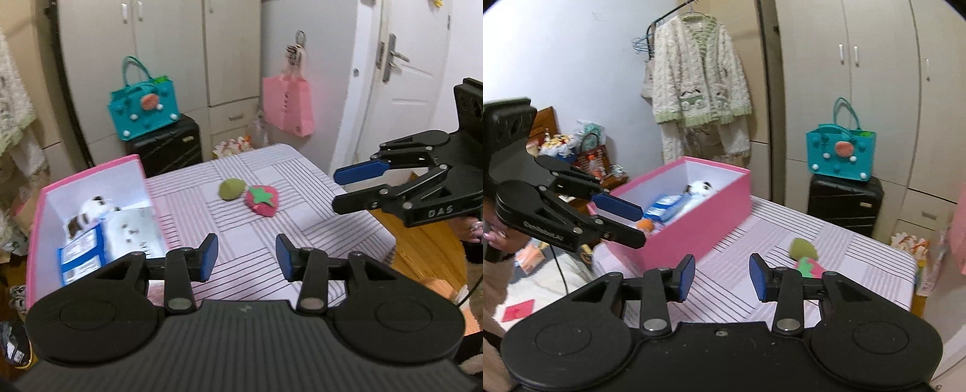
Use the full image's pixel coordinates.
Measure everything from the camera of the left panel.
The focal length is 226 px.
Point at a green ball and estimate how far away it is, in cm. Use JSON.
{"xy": [231, 189], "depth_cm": 42.6}
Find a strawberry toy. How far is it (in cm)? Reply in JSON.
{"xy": [261, 201], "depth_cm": 39.9}
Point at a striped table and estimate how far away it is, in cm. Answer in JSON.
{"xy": [317, 211], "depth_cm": 42.1}
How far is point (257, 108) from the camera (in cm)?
140.9
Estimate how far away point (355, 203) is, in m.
0.175
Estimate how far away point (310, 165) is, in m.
0.542
